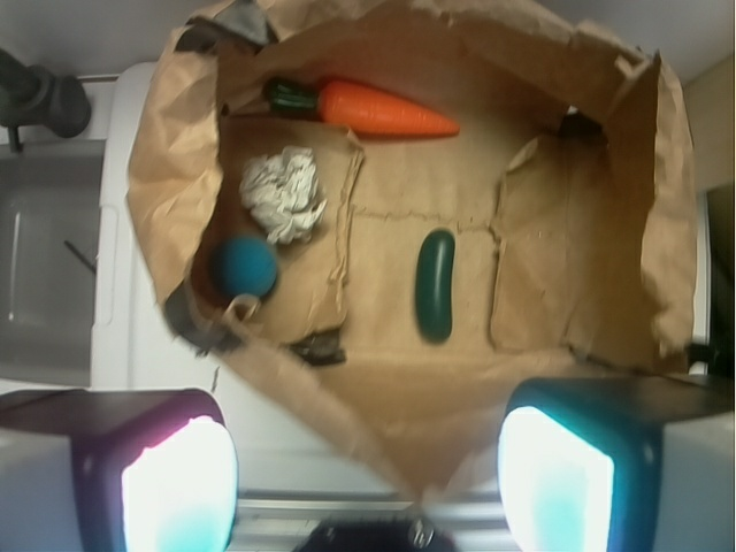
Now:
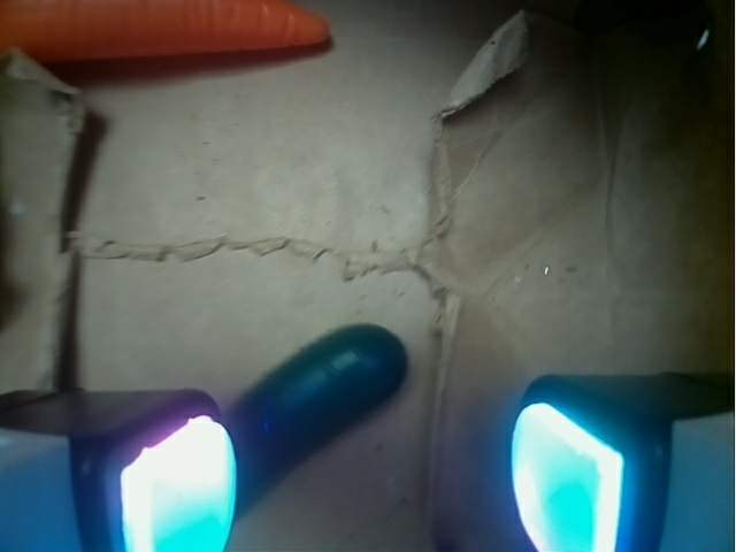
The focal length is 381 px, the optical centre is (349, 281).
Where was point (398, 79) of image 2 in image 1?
[485, 152]
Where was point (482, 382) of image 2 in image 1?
[512, 276]
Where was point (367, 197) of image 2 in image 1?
[470, 199]
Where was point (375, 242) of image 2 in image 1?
[472, 217]
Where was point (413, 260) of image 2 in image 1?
[488, 225]
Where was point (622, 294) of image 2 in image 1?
[571, 245]
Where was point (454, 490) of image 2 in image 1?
[499, 320]
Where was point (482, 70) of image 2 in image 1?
[521, 157]
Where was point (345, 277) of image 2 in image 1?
[459, 231]
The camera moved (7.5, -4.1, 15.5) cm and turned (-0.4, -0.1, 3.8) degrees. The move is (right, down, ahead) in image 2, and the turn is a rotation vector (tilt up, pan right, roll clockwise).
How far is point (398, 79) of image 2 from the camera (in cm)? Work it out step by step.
In image 1: (485, 152)
Lens distortion: small
Without the rotation = (485, 152) rotated by (0.4, 0.1, -3.8) degrees = (477, 140)
Disparity in x = 477 - 398 = 79 px
Pixels from centre = 477 - 349 = 128 px
Depth = (focal length * move right - pixels from centre * move ahead) / disparity = (381 * 7.5 - 128 * 15.5) / 79 = (2857.5 - 1984) / 79 = 873.5 / 79 = 11.1 cm
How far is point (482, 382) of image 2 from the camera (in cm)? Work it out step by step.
In image 1: (512, 276)
Lens distortion: small
Without the rotation = (512, 276) rotated by (0.4, 0.1, -3.8) degrees = (512, 263)
Disparity in y = 263 - 382 = -119 px
Pixels from centre = 263 - 281 = -18 px
Depth = (focal length * move down - pixels from centre * move ahead) / disparity = (381 * (-4.1) - (-18) * 15.5) / (-119) = (-1562.1 - (-279)) / (-119) = -1283.1 / (-119) = 10.8 cm
